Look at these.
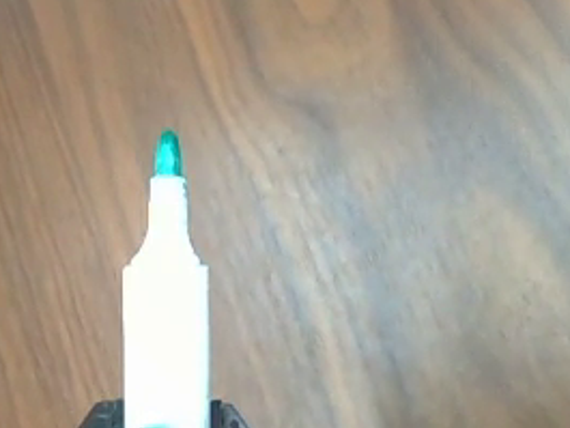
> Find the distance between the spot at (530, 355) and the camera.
I'd say 0.21 m.
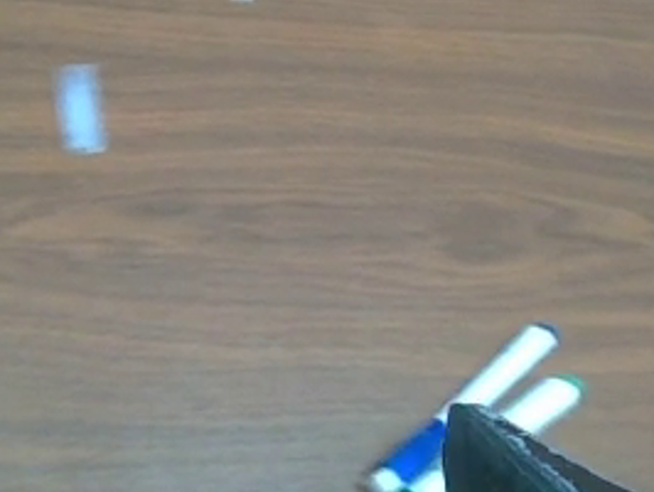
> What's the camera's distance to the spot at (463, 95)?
It's about 0.48 m away.
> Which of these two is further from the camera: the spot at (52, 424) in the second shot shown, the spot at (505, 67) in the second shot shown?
Looks like the spot at (505, 67) in the second shot shown.
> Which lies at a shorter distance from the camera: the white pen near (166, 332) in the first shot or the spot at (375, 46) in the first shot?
The white pen near (166, 332) in the first shot is closest.
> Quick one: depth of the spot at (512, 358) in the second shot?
I'd estimate 0.41 m.
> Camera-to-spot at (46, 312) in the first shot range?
About 0.27 m.
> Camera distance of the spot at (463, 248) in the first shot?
0.22 m.
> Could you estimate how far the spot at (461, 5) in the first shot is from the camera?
Depth: 0.24 m.
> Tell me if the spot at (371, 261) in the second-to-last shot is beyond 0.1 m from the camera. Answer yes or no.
yes
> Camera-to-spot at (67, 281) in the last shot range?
0.38 m.
